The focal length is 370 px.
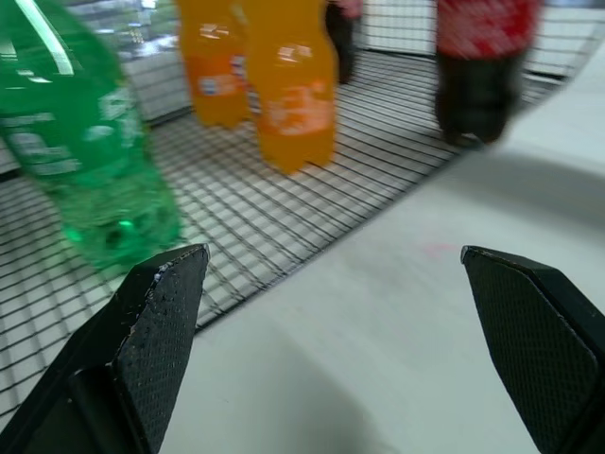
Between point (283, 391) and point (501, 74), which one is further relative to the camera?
point (501, 74)

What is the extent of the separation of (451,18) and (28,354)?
11.81 inches

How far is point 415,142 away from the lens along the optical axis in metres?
0.300

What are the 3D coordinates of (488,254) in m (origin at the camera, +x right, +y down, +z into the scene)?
(0.046, 0.007, 0.092)

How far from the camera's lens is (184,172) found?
1.011 feet

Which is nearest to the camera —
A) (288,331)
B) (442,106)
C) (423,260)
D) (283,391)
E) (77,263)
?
(283,391)

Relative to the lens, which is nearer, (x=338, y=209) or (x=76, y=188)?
(x=76, y=188)

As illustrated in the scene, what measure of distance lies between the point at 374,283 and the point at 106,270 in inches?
6.20

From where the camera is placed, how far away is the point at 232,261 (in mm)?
216

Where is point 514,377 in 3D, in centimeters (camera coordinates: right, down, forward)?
(4.5, 3.2, 7.9)

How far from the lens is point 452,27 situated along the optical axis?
0.232m

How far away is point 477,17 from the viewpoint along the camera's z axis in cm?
21.8

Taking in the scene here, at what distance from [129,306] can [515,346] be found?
0.256 feet

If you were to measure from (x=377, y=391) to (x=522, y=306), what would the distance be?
0.287ft

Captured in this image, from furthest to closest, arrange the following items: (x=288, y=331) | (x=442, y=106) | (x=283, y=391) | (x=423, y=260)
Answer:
(x=442, y=106)
(x=423, y=260)
(x=288, y=331)
(x=283, y=391)

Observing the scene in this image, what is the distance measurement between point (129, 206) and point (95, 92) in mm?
59

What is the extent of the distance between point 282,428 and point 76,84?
0.545ft

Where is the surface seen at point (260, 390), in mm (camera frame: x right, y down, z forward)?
(-17, 66, 151)

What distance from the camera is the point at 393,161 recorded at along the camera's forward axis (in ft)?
0.930

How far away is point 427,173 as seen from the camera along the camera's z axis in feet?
0.870

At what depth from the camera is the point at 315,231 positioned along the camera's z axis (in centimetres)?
23.0

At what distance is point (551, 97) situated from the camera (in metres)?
0.333

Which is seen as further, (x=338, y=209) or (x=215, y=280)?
(x=338, y=209)
